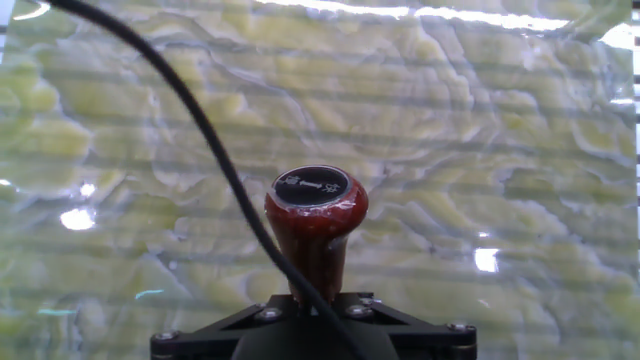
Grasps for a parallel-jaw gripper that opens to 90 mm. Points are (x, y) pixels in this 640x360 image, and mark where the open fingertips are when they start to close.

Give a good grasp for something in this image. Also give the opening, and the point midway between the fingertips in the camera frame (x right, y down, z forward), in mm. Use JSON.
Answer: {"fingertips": [[198, 161], [238, 138]], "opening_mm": 29, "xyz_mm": [-67, -17, 291]}

